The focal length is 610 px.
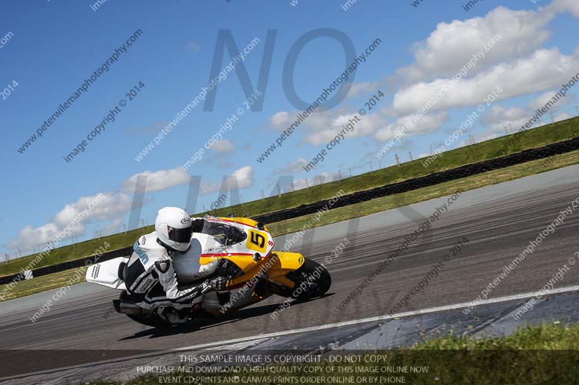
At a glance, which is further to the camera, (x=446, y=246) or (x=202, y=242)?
(x=446, y=246)

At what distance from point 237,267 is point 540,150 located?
67.5ft

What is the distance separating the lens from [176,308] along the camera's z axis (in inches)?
288

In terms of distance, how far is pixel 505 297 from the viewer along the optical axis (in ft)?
18.0

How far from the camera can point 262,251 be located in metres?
7.23

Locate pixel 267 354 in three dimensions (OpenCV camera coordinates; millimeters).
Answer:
(-183, 1335, 4999)

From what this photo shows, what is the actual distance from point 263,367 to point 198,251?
3.03 m

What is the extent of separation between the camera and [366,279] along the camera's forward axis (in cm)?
845

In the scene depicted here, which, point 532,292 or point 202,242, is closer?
point 532,292

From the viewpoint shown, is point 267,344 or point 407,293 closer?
point 267,344

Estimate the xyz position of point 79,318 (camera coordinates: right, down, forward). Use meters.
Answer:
(-4.02, 2.41, 11.56)

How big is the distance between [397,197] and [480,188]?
4619 millimetres

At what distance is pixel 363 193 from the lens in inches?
1019

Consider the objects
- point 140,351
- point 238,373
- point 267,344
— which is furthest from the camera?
point 140,351

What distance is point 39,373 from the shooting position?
21.4ft

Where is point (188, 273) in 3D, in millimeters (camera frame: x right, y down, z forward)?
(-1207, 969, 7247)

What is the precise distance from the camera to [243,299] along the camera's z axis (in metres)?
7.46

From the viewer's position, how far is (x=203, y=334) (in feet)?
22.8

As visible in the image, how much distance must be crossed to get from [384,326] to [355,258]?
6.11 m

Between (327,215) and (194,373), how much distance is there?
21449 mm

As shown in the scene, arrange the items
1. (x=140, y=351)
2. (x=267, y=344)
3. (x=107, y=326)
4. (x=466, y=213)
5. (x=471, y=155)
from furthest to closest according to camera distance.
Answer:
(x=471, y=155) > (x=466, y=213) > (x=107, y=326) > (x=140, y=351) > (x=267, y=344)

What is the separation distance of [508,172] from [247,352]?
2056cm

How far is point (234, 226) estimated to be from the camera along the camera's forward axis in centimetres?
736
